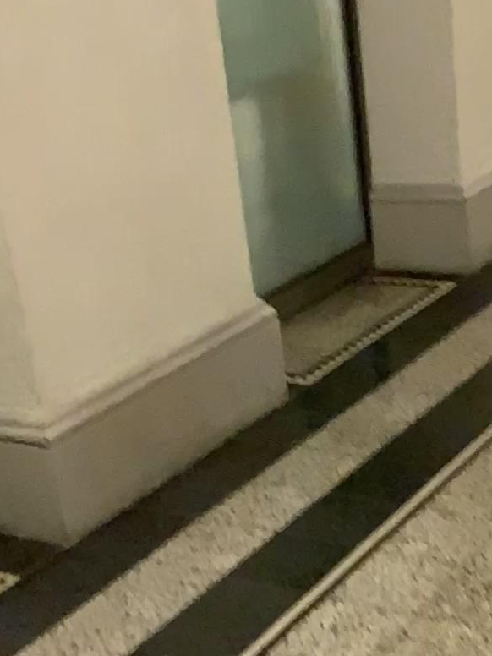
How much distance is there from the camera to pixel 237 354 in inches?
133

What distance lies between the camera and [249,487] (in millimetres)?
2983

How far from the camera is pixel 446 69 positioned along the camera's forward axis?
14.6ft

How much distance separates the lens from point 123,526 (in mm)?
2902

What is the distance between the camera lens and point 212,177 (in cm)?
333

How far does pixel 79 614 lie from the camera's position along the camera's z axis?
8.35 feet

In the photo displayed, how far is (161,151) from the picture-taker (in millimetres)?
3157
